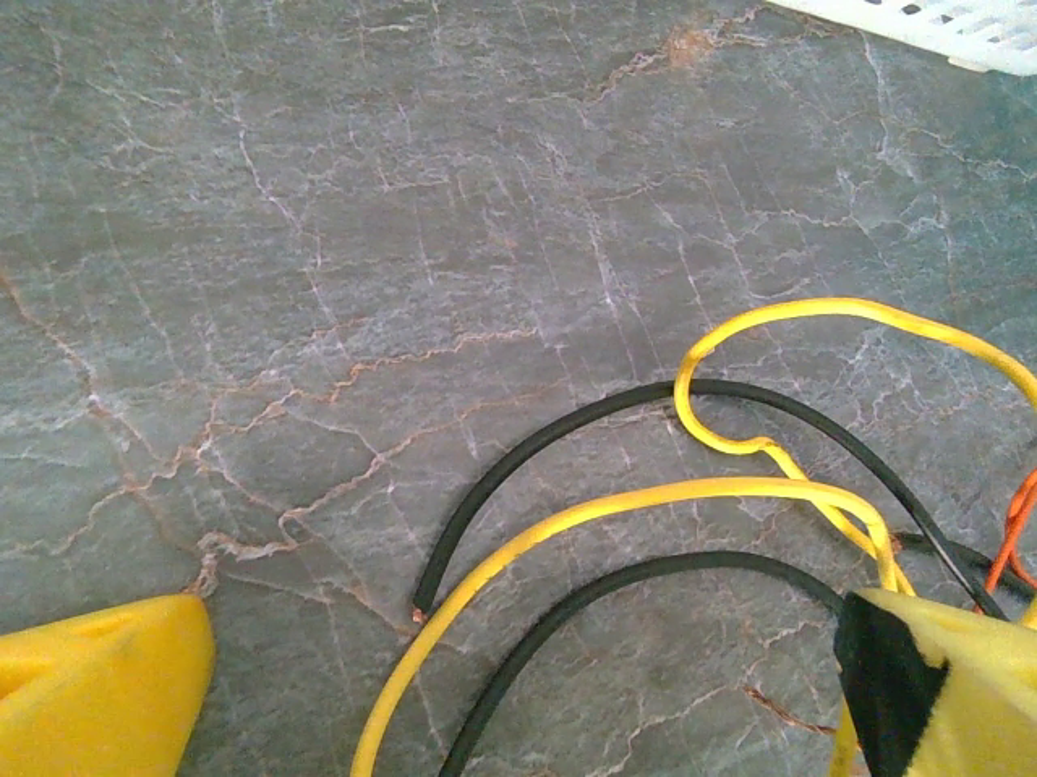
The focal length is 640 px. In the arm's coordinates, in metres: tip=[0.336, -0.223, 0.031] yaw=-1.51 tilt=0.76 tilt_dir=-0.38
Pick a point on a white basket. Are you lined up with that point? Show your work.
White basket: pixel (984, 36)
Going straight down, the gripper lands at: (478, 612)
Error right in the picture: about 0.129 m
Error up in the picture: about 0.138 m
Picture right, in the arm's axes = (cos(yaw), sin(yaw)) = (cos(-1.51), sin(-1.51)) = (0.061, -0.998)
Picture up, in the arm's axes = (-sin(yaw), cos(yaw)) = (0.998, 0.061)
Move = error right * picture right + error up * picture up = 0.129 * (0.061, -0.998) + 0.138 * (0.998, 0.061) = (0.146, -0.120) m
Goal = tip + move = (0.336, -0.223) + (0.146, -0.120) = (0.482, -0.343) m
Distance to move = sqrt(0.146^2 + (-0.120)^2) = 0.189 m
Lined up (within 0.02 m)? 0.189 >= 0.02, so no
